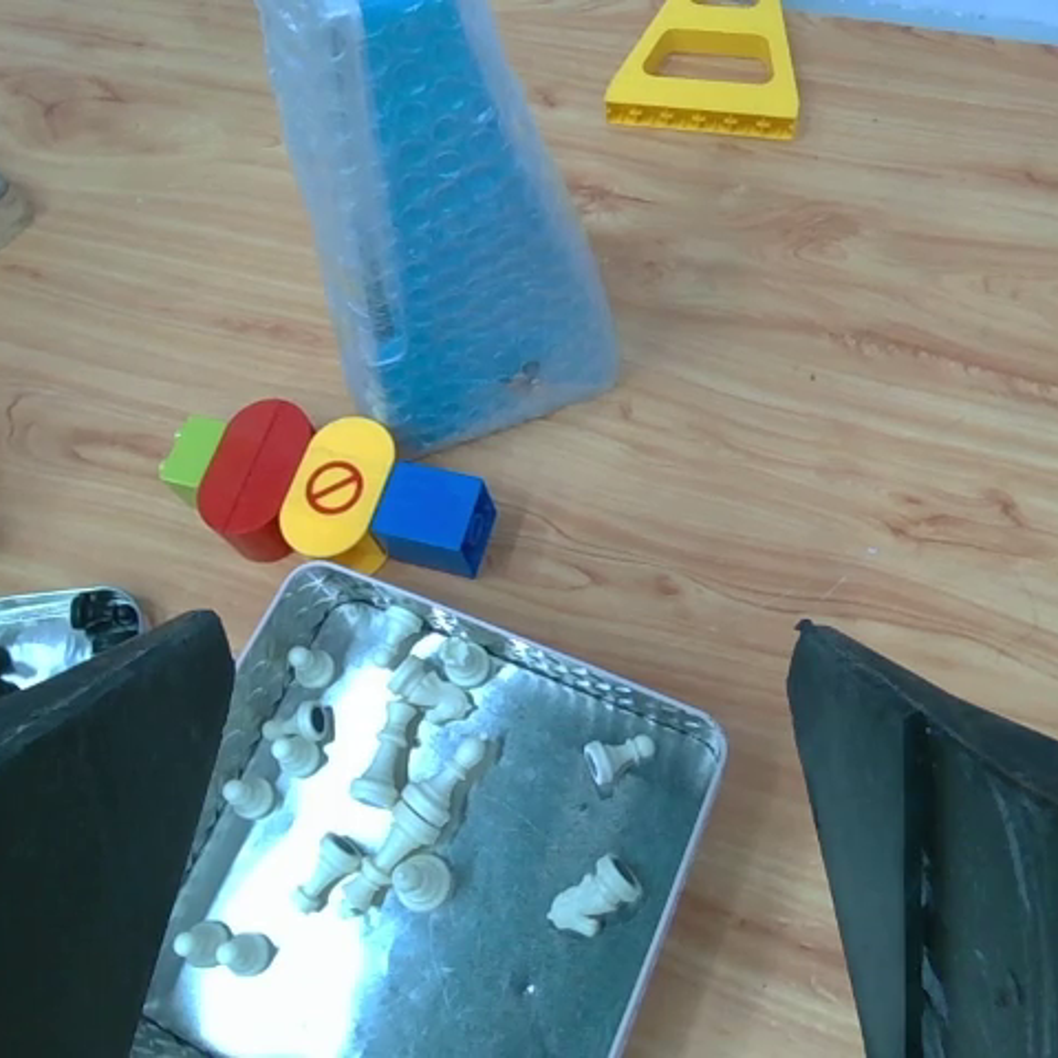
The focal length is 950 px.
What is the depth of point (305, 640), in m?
0.37
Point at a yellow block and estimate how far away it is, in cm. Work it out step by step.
Position in the image: (349, 461)
Edge pixels: (292, 487), (380, 496)
Size in the image = sqrt((380 - 292)**2 + (496 - 487)**2) = 88 px
True size ~ 3.7 cm
Distance = focal length * true size / size in the image = 950 * 3.7 / 88 = 39.9 cm
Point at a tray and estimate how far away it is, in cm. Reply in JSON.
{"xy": [459, 979], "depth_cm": 33.0}
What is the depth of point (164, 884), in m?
0.12
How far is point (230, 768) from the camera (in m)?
0.35
